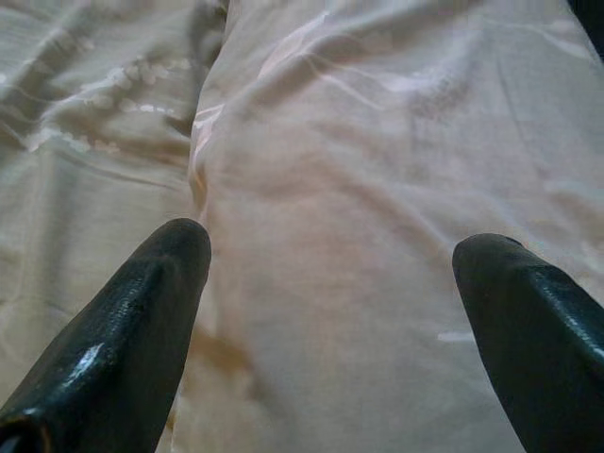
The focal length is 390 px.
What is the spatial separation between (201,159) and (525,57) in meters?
0.27

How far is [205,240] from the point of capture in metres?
0.10

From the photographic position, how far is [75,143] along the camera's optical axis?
0.844 ft

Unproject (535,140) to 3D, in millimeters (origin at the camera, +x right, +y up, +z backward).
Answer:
(159, 58, -256)

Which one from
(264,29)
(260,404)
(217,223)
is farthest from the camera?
(264,29)

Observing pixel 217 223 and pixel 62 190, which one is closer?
pixel 217 223

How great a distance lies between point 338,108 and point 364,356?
135 millimetres

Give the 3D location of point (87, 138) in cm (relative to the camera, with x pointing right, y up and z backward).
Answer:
(-14.7, 6.1, -26.2)

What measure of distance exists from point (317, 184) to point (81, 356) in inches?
5.64

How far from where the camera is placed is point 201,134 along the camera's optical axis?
0.25 metres

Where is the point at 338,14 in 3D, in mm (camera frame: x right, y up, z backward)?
(25, 143, -256)

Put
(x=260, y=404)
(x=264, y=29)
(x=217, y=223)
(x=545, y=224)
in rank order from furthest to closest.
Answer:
(x=264, y=29)
(x=545, y=224)
(x=217, y=223)
(x=260, y=404)

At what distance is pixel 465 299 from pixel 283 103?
154 mm

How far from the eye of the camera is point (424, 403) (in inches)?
5.85

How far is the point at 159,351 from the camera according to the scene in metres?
0.07

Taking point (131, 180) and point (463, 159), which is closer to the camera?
point (463, 159)

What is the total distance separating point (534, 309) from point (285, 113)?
6.59 inches

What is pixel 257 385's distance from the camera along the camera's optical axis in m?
0.15

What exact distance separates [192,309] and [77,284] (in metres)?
0.17

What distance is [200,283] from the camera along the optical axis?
0.321 ft

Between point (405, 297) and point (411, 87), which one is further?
point (411, 87)

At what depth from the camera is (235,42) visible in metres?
0.28

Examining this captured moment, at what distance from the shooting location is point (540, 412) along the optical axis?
2.71 inches
